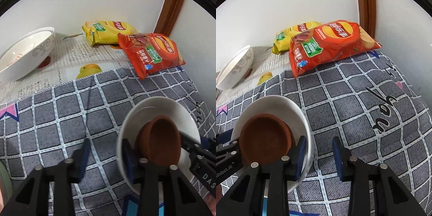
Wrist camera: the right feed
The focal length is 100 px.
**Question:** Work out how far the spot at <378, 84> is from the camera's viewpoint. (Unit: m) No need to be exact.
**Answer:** 0.16 meters

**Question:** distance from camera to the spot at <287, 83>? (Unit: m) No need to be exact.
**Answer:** 0.19 meters

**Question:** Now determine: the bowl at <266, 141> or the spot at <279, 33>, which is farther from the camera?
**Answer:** The spot at <279, 33>

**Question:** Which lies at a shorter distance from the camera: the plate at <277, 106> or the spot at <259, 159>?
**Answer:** The spot at <259, 159>

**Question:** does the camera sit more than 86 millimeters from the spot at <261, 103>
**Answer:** Yes

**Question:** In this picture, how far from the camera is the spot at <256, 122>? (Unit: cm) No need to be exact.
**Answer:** 11 centimeters

